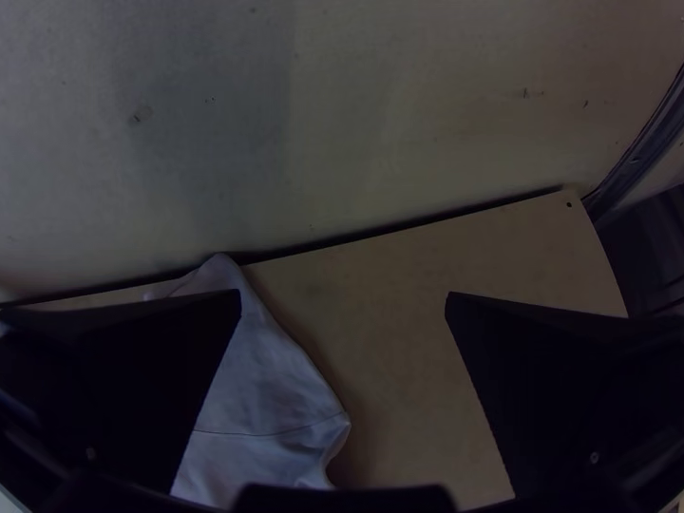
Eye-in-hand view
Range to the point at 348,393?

26.1 centimetres

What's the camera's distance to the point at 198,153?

19.0 centimetres

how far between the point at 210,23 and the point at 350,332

24.9 centimetres

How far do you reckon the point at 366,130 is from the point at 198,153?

11.2 centimetres

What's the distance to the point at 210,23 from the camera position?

11.3 centimetres

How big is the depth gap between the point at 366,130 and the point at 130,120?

5.2 centimetres

